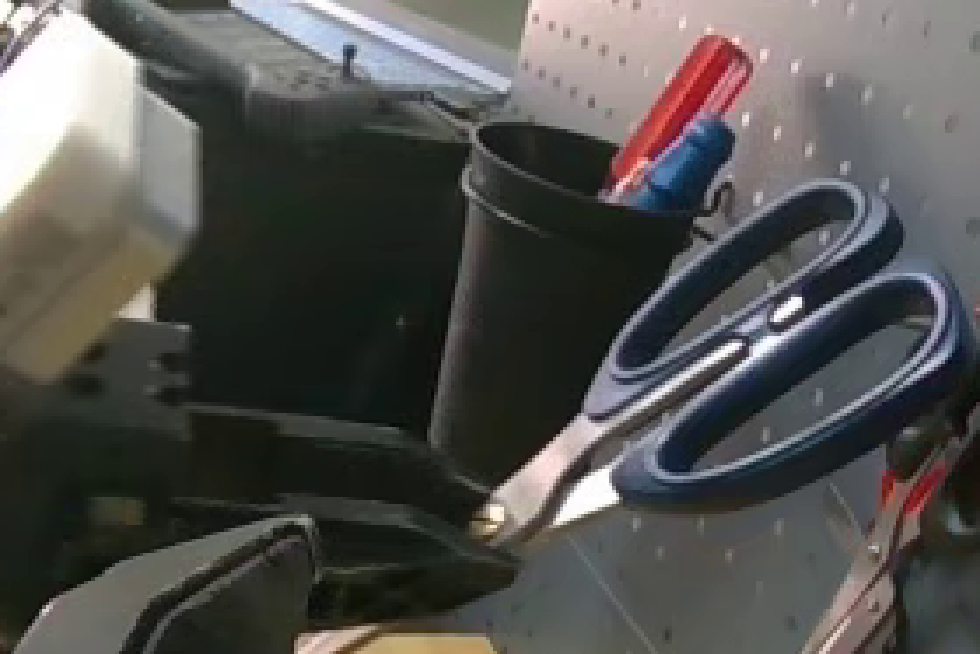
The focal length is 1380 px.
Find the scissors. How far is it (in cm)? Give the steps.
Pixel: (673, 389)
Opposite edges: (487, 543), (919, 264)
Size in the image = √((919 - 487)² + (543 - 264)²) = 514 px
Real size ≈ 10.5 cm
Depth = focal length · real size / size in the image = 1380 · 10.5 / 514 = 28.2 cm
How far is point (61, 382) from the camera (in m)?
0.237
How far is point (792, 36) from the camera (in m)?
0.478
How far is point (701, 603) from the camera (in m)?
0.512
